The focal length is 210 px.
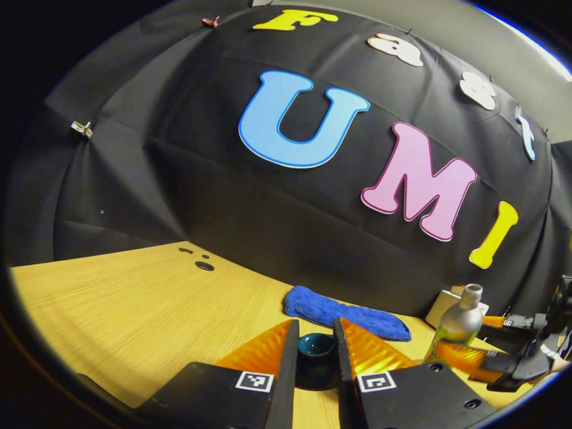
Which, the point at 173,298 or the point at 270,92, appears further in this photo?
the point at 270,92

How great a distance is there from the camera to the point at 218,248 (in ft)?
1.973

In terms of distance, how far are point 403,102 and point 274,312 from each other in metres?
0.775

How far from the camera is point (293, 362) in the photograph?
0.081 metres

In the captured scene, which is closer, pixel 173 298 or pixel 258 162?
pixel 173 298

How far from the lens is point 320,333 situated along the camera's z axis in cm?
11.7

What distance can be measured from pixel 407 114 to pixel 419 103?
89 mm

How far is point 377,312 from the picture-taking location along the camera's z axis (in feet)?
1.579

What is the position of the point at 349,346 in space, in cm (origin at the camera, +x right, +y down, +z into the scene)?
(3.3, 8.3, 9.1)

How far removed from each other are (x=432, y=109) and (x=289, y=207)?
2.058 ft

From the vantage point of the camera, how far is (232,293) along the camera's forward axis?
0.423 m

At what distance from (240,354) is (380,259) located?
544 mm

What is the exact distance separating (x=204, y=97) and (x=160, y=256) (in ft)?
1.740

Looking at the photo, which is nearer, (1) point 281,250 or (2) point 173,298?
(2) point 173,298

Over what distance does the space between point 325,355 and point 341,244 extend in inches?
18.60

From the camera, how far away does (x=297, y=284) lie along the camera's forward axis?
58.3 cm

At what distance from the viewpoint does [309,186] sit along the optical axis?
54.3cm

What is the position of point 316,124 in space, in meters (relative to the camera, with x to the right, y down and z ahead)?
(0.075, -0.282, 0.526)

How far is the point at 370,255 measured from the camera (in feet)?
1.777

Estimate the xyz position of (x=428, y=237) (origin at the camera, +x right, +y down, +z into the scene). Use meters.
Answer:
(0.417, 0.072, 0.512)

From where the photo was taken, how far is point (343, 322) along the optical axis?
0.418ft
